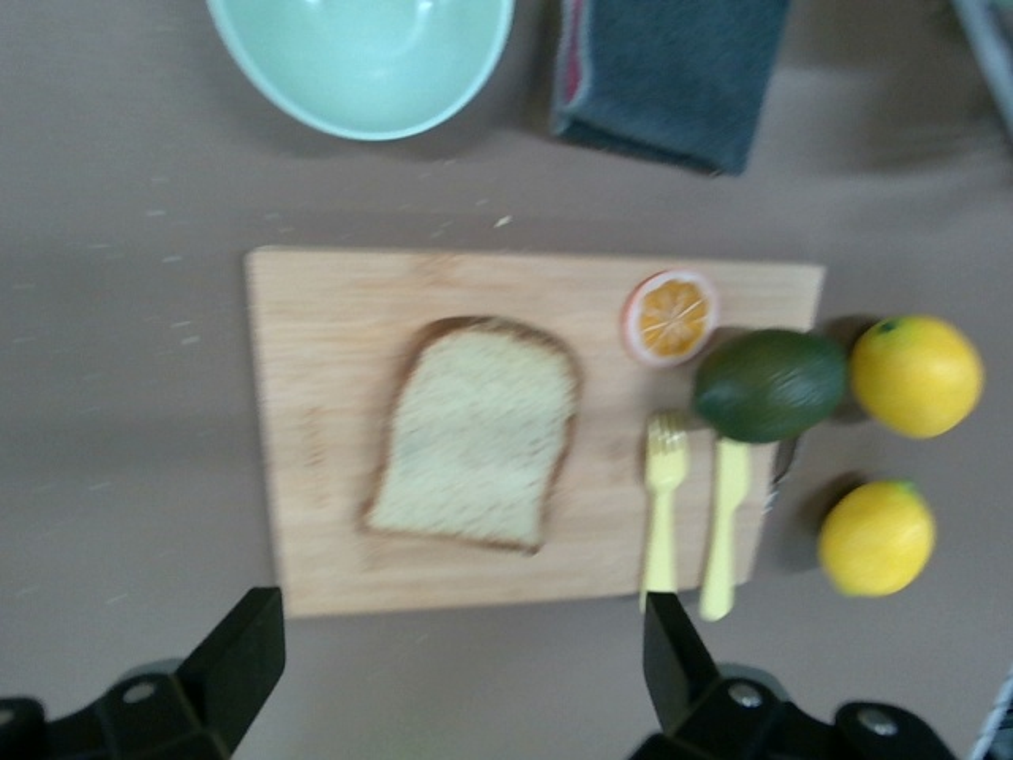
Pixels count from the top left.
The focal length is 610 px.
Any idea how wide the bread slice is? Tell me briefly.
Something like 11.0 cm.
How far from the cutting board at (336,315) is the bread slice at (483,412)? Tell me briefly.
approx 10.1 cm
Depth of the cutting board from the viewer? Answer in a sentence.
It's 33.0 cm away.
